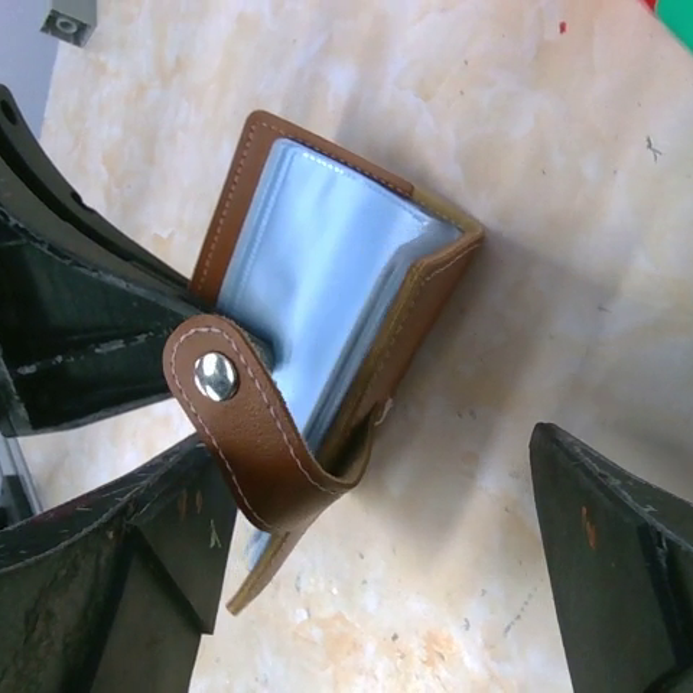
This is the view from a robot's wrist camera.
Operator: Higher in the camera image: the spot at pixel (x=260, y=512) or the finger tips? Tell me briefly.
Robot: The finger tips are higher in the camera image.
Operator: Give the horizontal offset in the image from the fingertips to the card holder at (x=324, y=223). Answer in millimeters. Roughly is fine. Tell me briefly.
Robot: Maybe 19 millimeters to the left.
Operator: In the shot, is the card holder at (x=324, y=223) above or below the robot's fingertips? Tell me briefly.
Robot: The card holder at (x=324, y=223) appears above the robot's fingertips in the shot.
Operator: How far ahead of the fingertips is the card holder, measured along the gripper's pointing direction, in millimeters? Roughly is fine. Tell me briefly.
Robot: 75 millimeters from the fingertips.
